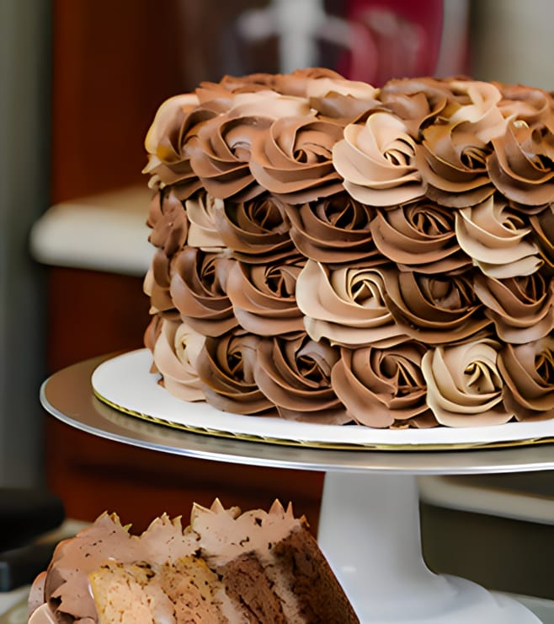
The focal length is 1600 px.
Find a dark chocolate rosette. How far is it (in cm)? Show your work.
Location: (237, 142)
Edge pixels: (204, 187), (275, 93)
Size in the image = sqrt((275 - 204)**2 + (187 - 93)**2) = 118 px
Physical size ~ 4.9 cm
Depth = focal length * physical size / size in the image = 1600 * 4.9 / 118 = 66.4 cm
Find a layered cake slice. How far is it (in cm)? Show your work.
Location: (191, 572)
Edge pixels: (37, 577), (330, 569)
Size in the image = sqrt((330 - 37)**2 + (577 - 569)**2) = 293 px
Physical size ~ 12.7 cm
Depth = focal length * physical size / size in the image = 1600 * 12.7 / 293 = 69.4 cm
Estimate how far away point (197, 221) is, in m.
0.68
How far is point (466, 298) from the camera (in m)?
0.65
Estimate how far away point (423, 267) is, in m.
0.64
